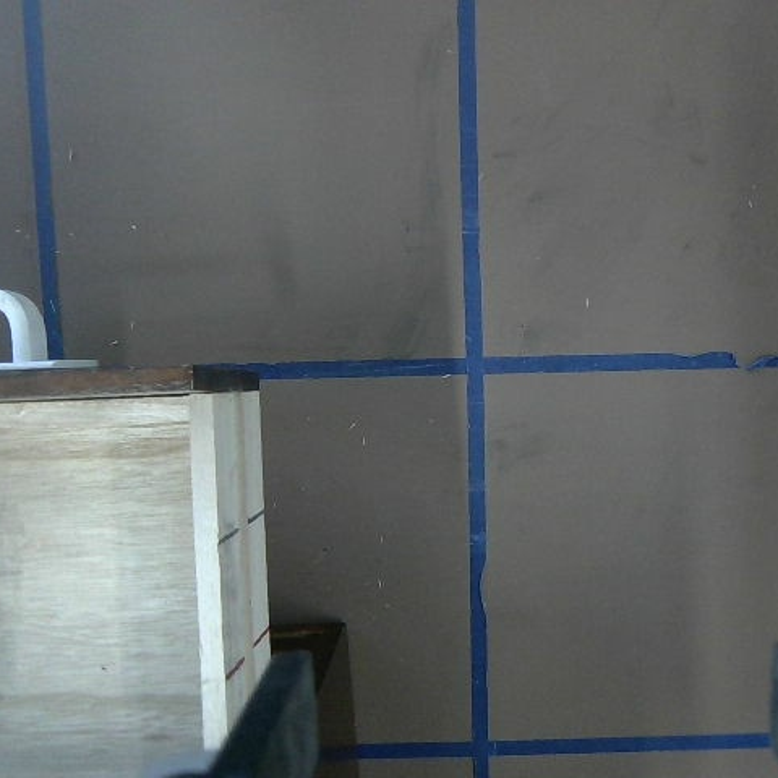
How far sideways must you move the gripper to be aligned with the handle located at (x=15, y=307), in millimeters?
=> Left: 195 mm
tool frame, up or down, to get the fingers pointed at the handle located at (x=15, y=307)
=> Up
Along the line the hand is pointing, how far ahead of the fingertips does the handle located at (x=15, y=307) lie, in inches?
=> Approximately 5.5 in
